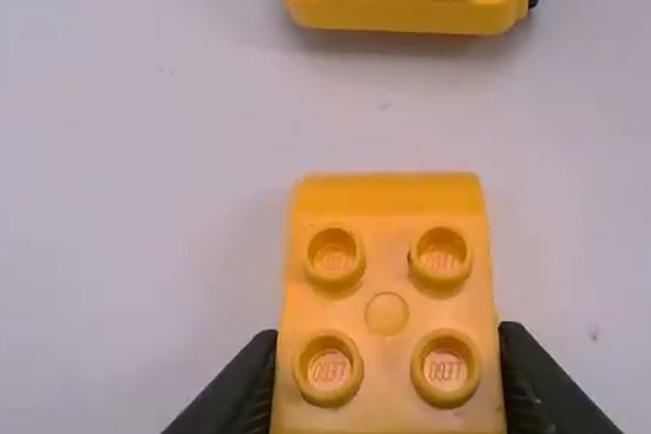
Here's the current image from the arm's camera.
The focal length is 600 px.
move needed by the fingertips to reach the block located at (388, 309), gripper frame Answer: left: 0.0 cm, up: 1.2 cm, back: 0.2 cm
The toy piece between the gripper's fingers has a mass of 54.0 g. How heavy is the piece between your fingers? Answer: 54.0 g
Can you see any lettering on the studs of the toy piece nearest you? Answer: Yes, the studs have the word LEGO on them.
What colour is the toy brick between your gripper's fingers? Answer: It is a yellow-orange colour.
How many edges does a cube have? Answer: A cube has twelve edges.
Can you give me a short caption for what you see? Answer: A yellow LEGO piece with four round studs sits between dark gripper fingers over a pale surface, with another yellow object at the top edge.
